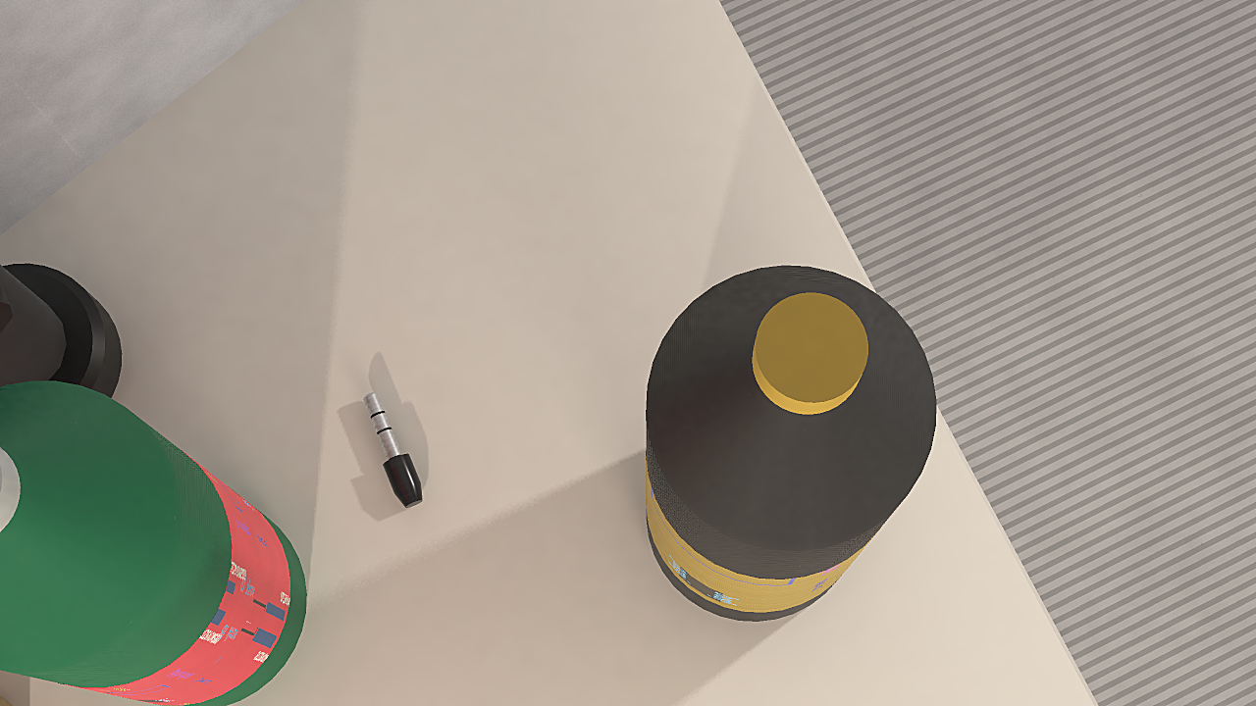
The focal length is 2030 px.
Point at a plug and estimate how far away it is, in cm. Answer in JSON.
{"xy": [396, 460], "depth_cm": 83.4}
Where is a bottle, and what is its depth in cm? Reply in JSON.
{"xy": [780, 437], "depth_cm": 56.4}
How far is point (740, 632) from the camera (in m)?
0.83
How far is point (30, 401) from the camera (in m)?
0.60
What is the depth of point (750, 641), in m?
0.83
